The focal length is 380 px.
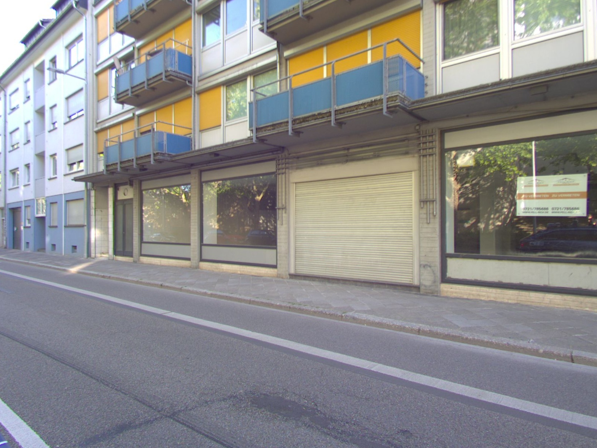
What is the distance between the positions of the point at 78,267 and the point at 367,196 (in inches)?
491

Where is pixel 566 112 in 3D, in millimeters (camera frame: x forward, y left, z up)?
(6846, -4556, 1849)

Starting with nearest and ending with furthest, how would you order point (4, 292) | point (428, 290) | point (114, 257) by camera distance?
point (428, 290) → point (4, 292) → point (114, 257)

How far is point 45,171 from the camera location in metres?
21.9

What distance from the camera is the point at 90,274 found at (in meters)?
12.9

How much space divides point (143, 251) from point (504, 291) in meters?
12.8

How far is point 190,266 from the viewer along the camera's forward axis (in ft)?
43.3

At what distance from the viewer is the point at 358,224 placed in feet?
30.3

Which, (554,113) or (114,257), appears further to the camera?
(114,257)

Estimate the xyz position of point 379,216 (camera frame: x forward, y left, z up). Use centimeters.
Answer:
(890, -184, 18)

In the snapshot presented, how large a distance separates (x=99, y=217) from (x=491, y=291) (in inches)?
670

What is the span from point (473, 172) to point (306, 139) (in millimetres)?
6136

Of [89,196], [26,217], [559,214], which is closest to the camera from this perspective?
[559,214]

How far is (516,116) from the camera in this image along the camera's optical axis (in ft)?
24.2

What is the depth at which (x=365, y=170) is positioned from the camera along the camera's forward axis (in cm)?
913

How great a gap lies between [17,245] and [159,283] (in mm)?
23206

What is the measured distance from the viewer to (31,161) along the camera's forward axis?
23.6 metres

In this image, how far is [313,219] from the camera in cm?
1003

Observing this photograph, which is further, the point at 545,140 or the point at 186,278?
the point at 186,278

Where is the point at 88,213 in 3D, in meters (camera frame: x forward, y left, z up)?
(18.10, 10.41, 0.51)

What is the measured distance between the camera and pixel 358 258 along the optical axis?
9.24 m

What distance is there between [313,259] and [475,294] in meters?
3.91

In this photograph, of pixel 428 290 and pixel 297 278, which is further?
pixel 297 278
